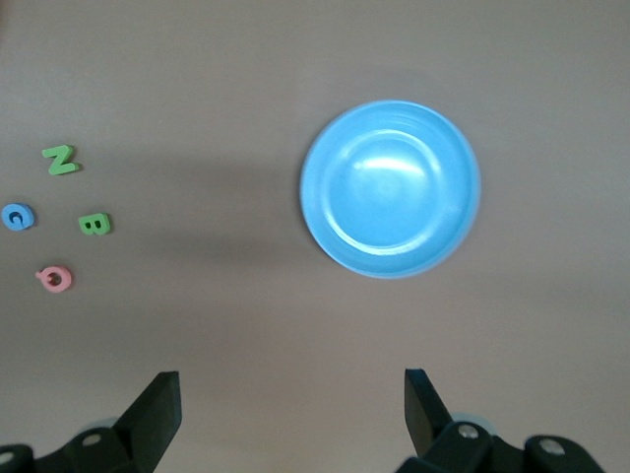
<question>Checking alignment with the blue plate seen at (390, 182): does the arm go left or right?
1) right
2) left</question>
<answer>1</answer>
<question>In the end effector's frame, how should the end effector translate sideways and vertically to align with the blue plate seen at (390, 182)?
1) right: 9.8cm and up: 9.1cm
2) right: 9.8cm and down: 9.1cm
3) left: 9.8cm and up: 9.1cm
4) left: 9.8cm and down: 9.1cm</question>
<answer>1</answer>
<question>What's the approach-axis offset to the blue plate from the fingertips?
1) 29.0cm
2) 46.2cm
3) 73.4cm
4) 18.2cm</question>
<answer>1</answer>
